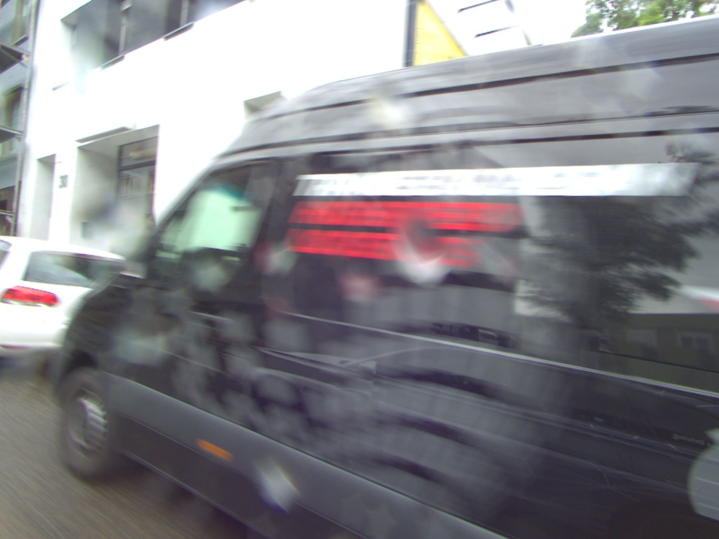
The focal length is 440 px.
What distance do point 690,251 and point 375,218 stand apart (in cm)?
113

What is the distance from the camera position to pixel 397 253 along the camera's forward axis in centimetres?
186

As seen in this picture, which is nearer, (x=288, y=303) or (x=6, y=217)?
(x=288, y=303)

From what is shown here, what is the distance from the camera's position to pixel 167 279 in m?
2.73

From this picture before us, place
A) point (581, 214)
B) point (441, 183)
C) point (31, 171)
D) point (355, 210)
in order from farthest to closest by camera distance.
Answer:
point (31, 171), point (355, 210), point (441, 183), point (581, 214)

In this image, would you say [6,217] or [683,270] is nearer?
[683,270]

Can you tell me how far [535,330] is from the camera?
4.90 ft

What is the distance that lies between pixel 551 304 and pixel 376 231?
75 centimetres

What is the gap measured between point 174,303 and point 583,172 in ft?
7.18

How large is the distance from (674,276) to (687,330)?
160 millimetres

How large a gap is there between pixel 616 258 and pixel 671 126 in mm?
448

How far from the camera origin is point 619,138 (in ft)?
4.76

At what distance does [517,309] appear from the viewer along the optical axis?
4.70 ft

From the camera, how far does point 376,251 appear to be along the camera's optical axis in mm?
1908

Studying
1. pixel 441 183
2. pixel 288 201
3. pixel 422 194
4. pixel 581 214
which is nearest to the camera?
pixel 581 214

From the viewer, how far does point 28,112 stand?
12.5 metres

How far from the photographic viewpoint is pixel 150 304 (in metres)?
2.67

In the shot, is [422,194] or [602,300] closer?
[602,300]

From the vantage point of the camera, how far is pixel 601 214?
4.72 feet

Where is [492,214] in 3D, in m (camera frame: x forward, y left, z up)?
(1.56, -0.47, 0.19)

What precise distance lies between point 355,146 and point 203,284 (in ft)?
3.48

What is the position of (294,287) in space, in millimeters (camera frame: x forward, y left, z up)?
(2131, 312, -85)

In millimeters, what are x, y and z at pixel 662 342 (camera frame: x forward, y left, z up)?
(1282, -906, -210)
